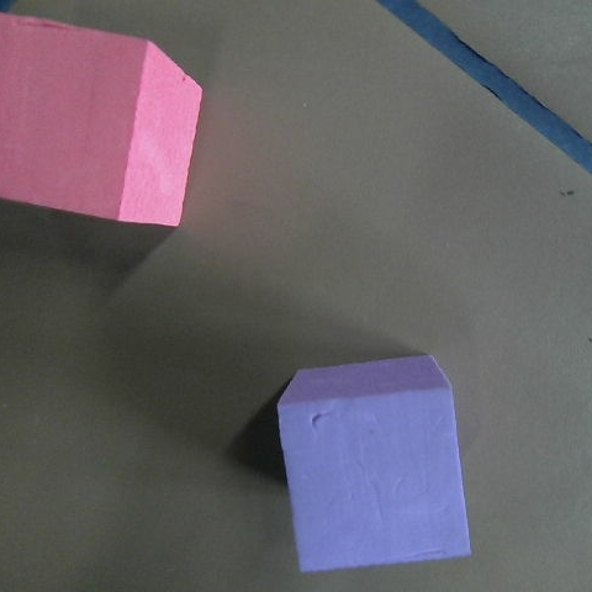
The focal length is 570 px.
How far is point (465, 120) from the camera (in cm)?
24.3
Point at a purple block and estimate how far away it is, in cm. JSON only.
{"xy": [369, 440], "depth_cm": 19.3}
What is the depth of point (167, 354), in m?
0.255
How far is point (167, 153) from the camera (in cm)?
22.0
